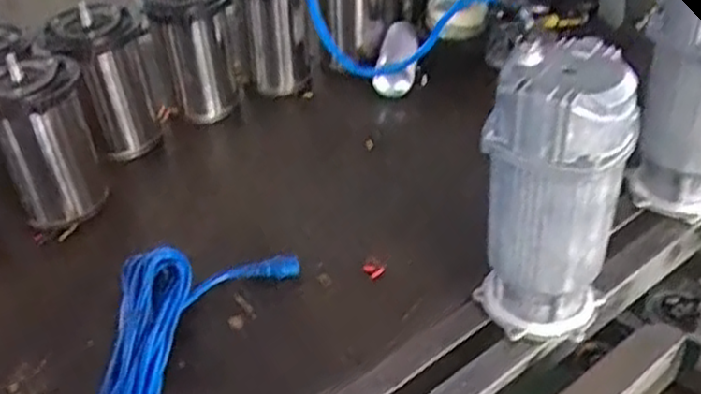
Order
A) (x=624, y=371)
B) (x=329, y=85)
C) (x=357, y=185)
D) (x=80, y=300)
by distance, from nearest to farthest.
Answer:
(x=624, y=371), (x=80, y=300), (x=357, y=185), (x=329, y=85)

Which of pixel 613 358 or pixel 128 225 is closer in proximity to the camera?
pixel 613 358

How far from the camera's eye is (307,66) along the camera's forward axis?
4.338 ft

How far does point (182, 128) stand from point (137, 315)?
0.464 m

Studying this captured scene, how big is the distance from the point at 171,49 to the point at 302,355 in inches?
22.23

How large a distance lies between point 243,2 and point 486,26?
0.422 meters

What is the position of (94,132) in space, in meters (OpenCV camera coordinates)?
(-0.394, -0.100, 1.144)

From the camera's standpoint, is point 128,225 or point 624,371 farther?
point 128,225

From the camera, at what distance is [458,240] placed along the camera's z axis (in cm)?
94.1

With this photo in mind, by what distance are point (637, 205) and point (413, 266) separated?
323 millimetres

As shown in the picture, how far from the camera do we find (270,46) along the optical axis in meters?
1.254

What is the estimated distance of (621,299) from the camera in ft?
2.930

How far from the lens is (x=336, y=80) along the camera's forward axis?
4.459 feet

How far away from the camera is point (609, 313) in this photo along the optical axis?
889 mm

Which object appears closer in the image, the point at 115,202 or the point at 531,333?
the point at 531,333

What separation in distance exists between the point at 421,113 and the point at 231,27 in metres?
0.339

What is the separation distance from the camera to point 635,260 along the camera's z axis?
89.2 cm

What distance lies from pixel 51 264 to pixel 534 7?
3.142ft

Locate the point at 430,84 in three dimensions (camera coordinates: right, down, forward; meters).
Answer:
(0.139, -0.194, 1.280)

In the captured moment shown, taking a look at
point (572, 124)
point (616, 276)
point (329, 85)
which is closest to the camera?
point (572, 124)

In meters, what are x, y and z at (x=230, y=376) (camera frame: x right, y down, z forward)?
(-0.127, 0.191, 0.785)

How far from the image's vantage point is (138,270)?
33.70 inches

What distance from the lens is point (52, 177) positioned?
0.950m
